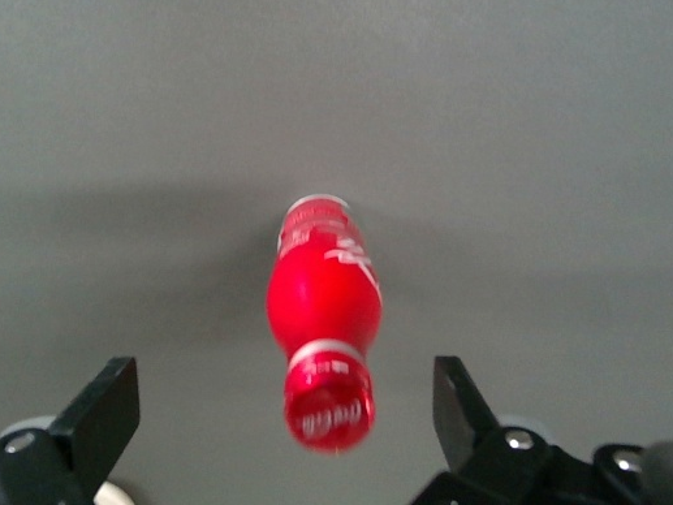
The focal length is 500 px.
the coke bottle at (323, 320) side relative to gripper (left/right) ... right
